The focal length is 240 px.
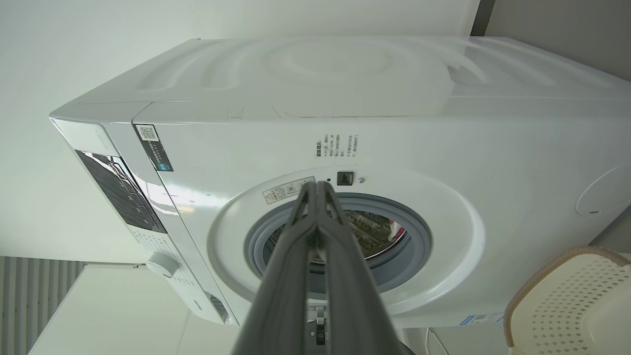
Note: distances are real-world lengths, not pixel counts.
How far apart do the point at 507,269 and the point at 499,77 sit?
35.7cm

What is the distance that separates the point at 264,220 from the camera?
0.392 m

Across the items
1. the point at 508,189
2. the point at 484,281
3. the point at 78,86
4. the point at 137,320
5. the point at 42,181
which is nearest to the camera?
the point at 508,189

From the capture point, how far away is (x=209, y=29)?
710 millimetres

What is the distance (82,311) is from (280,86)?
1563 millimetres

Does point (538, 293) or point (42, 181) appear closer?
point (538, 293)

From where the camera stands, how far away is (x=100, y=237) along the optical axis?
1.188 m

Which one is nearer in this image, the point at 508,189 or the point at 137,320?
the point at 508,189

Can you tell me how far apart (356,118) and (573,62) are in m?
0.541

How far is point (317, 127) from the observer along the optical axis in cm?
26.5

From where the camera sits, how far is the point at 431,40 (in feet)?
2.101

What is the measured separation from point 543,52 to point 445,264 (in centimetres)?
53.1

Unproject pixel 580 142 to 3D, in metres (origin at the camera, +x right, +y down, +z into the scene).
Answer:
(0.324, -0.040, 0.277)

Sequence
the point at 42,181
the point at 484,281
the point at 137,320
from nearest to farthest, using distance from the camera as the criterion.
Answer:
the point at 484,281 < the point at 42,181 < the point at 137,320

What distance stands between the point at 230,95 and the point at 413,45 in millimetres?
478

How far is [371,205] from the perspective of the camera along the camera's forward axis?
0.366 meters

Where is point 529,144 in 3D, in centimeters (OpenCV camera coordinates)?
(25.6, -3.6, 27.9)

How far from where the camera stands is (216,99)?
304 millimetres

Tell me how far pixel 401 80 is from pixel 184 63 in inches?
14.71

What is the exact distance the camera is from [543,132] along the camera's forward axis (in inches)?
10.57

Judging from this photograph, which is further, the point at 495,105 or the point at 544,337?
the point at 544,337

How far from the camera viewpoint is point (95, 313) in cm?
111.6

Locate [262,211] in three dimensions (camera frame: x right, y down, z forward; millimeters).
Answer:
(-80, 57, 380)
